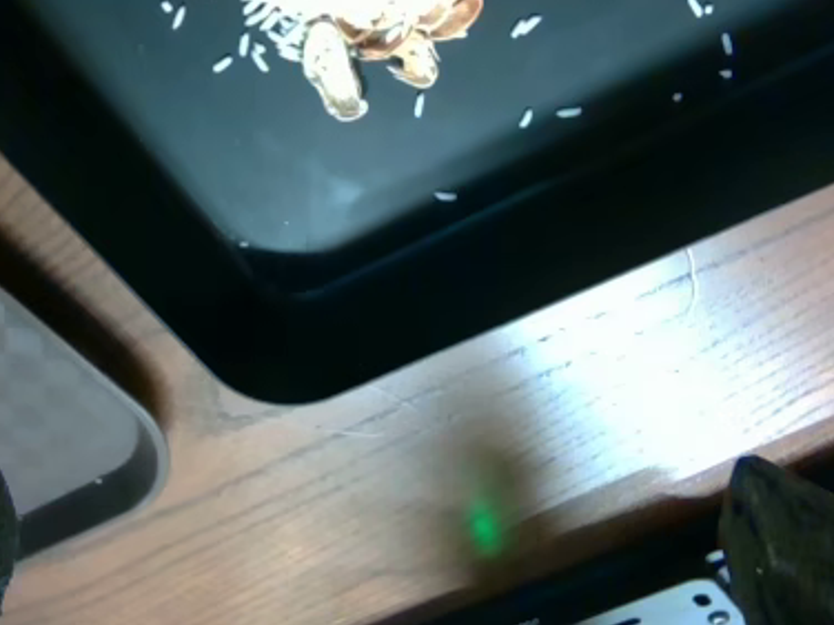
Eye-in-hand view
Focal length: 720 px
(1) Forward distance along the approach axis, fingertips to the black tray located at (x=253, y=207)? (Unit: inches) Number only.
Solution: 5.3
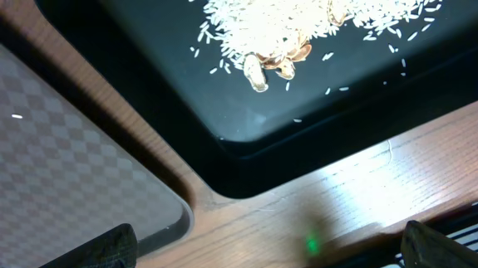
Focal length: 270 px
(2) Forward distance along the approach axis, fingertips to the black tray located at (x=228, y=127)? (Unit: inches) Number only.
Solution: 5.4
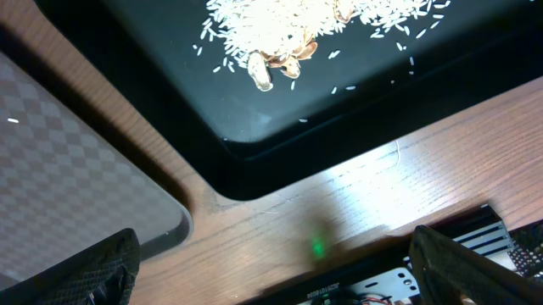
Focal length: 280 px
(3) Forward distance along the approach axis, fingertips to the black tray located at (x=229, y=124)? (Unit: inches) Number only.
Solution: 5.3
